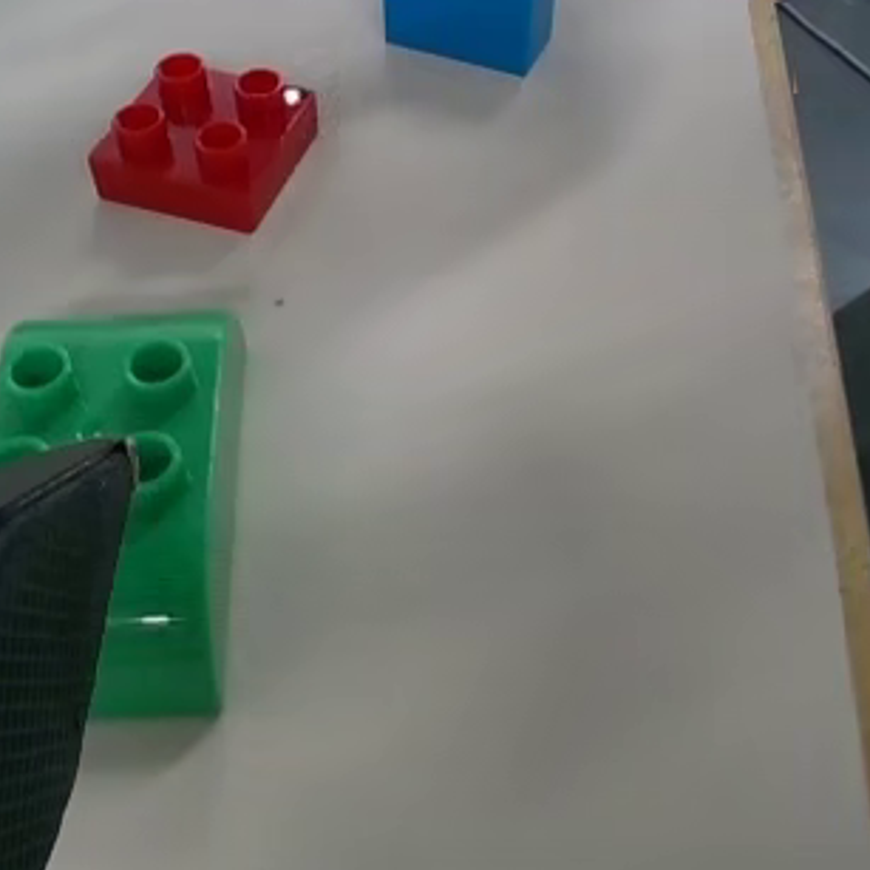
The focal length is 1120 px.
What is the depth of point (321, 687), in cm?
15.7
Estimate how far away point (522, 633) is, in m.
0.16
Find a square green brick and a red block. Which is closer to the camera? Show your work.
Square green brick: at (151, 381), depth ≈ 15.8 cm
Red block: at (208, 143), depth ≈ 20.1 cm
Depths: 15.8 < 20.1
Answer: square green brick
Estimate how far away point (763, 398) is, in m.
0.19
